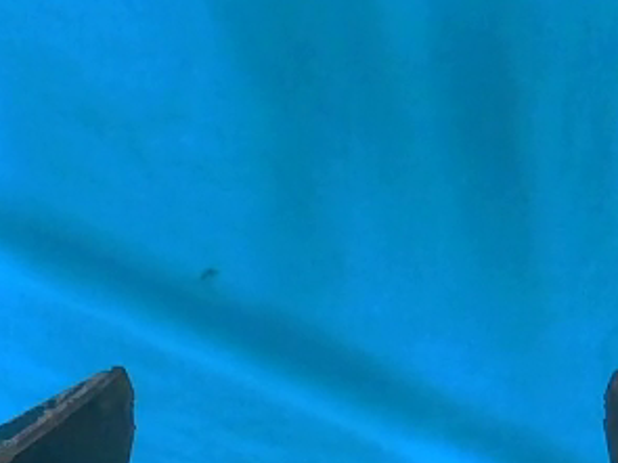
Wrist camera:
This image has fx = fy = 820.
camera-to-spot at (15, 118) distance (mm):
273
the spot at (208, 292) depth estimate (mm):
263
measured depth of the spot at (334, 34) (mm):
246
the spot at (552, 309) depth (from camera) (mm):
238
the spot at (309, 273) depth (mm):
254
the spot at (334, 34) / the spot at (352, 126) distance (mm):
27
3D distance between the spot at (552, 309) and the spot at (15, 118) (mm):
179
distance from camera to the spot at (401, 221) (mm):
246
